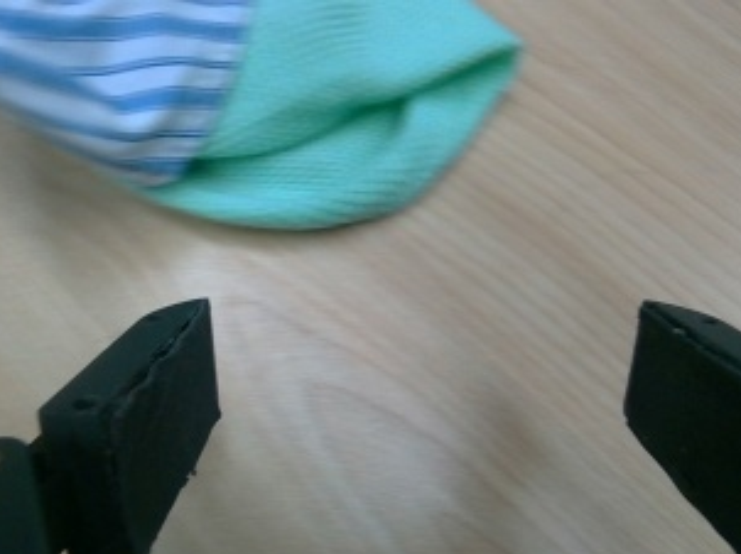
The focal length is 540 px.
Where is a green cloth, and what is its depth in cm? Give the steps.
Position in the image: (374, 77)
Edge pixels: (244, 61), (435, 175)
Size in the image = √((435 − 244)² + (175 − 61)²) = 222 px
Physical size ≈ 6.0 cm
Distance from the camera = focal length × physical size / size in the image = 540 × 6.0 / 222 = 14.6 cm
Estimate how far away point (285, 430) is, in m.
0.118
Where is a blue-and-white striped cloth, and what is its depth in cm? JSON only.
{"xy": [109, 69], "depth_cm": 12.8}
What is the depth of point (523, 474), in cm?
12.2
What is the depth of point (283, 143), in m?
0.142
